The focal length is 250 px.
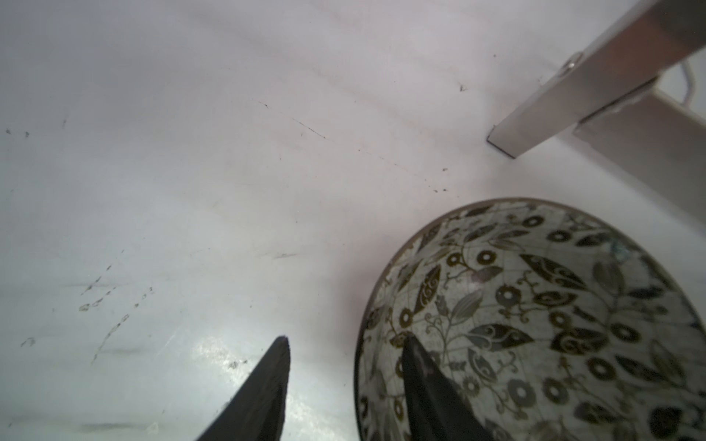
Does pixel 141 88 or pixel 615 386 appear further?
pixel 141 88

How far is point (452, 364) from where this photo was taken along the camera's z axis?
4.92 inches

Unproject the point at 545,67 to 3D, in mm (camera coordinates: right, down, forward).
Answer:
(130, -85, 158)

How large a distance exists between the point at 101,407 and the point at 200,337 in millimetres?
62

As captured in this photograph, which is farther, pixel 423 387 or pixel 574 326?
pixel 574 326

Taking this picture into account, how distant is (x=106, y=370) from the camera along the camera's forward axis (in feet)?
0.452

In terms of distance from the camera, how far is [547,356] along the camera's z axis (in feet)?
0.380

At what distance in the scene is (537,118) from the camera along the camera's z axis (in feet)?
0.389

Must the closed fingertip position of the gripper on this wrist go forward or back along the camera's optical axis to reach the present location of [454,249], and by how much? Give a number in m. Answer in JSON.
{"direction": "forward", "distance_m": 0.026}

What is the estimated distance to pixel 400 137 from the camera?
0.154 m

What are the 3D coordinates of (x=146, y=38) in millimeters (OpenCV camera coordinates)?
(-136, -110, 170)

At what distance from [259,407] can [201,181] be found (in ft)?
0.420

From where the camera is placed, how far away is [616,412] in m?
0.096

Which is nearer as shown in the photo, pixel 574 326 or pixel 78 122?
pixel 574 326

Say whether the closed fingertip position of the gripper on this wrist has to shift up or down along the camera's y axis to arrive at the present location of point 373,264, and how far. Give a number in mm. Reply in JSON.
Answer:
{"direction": "up", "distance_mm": 20}

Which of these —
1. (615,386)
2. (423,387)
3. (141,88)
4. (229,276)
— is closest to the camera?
(423,387)

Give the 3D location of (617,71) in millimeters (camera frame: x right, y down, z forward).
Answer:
(94, -44, 85)

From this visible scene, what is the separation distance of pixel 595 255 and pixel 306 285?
0.424 feet

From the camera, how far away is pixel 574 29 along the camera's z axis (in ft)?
0.532

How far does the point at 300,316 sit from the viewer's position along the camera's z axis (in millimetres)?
139

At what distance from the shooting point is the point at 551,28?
163 mm

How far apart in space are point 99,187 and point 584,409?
0.275 metres

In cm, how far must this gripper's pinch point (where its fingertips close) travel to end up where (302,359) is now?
5.4

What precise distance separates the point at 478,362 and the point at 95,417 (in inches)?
8.11

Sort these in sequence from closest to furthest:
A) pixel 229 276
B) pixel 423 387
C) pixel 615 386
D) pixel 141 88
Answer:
1. pixel 423 387
2. pixel 615 386
3. pixel 229 276
4. pixel 141 88

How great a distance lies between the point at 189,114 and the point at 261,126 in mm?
49

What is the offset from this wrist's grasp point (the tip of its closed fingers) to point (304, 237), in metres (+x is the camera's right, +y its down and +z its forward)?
(-0.022, -0.034, 0.052)
